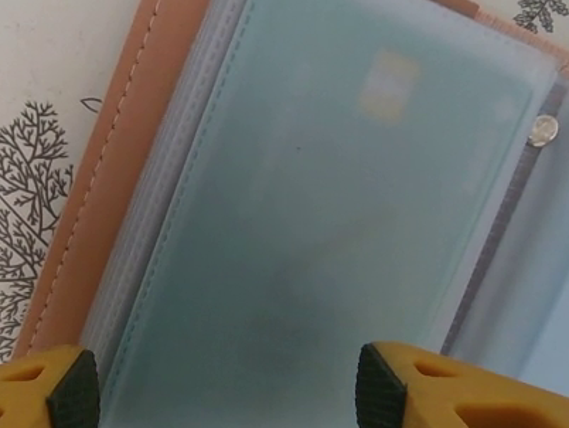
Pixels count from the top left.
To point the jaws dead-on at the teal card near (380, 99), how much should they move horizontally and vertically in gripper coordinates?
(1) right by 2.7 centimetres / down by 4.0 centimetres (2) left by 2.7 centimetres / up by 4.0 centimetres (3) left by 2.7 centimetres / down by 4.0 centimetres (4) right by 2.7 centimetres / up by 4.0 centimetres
4
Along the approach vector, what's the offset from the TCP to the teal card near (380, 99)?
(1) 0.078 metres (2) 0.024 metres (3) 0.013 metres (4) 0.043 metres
2
